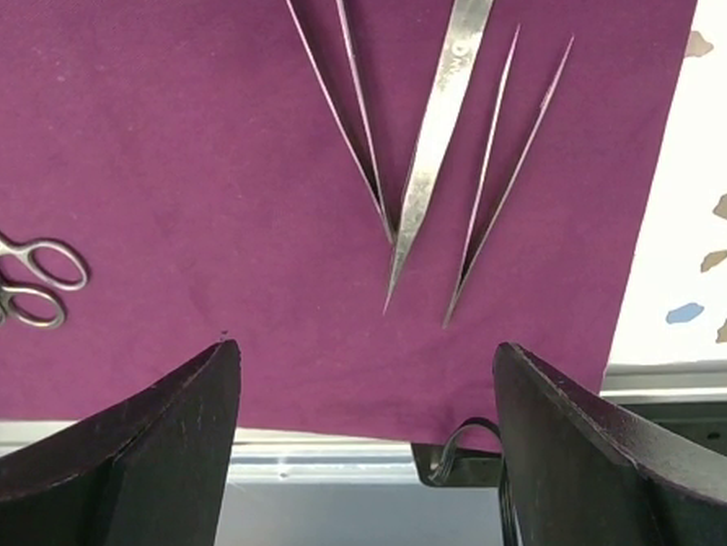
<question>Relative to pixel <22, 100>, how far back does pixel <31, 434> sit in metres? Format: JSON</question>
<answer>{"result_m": 0.180}</answer>
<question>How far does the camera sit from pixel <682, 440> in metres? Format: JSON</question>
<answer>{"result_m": 0.088}</answer>
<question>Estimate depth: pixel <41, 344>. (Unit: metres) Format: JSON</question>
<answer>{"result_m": 0.318}</answer>
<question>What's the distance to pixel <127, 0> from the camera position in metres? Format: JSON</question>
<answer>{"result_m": 0.187}</answer>
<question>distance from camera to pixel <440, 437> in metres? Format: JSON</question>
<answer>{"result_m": 0.338}</answer>
